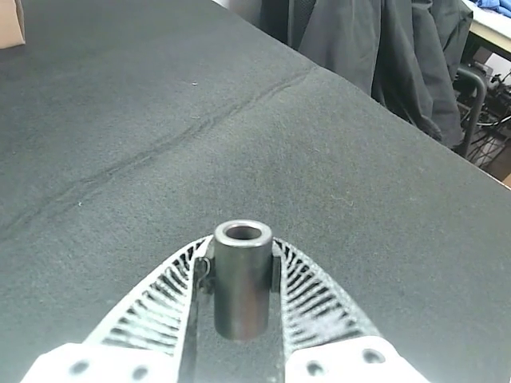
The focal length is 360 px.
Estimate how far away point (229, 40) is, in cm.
44.5
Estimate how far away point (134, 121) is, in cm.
31.4
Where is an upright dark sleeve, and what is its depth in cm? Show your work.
Position in the image: (241, 279)
Edge pixels: (238, 339), (243, 219)
Apparent size = sqrt((243 - 238)^2 + (339 - 219)^2) = 120 px
Real size ≈ 4.2 cm
Distance = focal length * real size / apparent size = 360 * 4.2 / 120 = 12.6 cm
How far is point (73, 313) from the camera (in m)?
0.20
